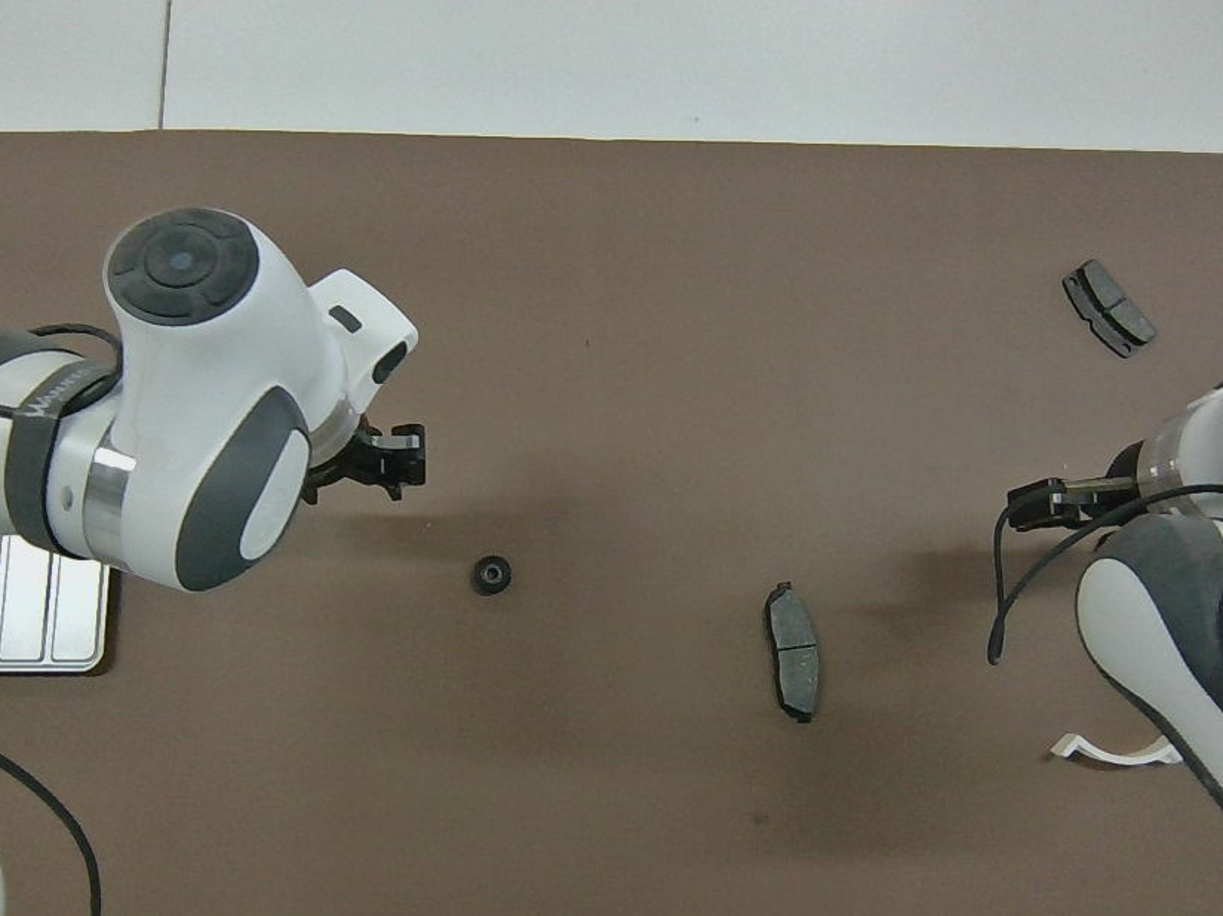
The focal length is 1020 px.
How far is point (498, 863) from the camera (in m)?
0.84
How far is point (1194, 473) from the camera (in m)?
0.60
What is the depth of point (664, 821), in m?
0.85
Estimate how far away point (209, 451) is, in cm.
47.8
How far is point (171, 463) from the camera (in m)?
0.47
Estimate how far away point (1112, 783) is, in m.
0.85
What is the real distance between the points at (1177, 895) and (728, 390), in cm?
56.8
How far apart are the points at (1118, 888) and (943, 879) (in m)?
0.14
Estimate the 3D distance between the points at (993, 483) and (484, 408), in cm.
45.2
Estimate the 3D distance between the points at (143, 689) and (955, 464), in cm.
72.4
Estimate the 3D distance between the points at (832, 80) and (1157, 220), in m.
0.32
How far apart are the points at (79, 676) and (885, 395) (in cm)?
73.2
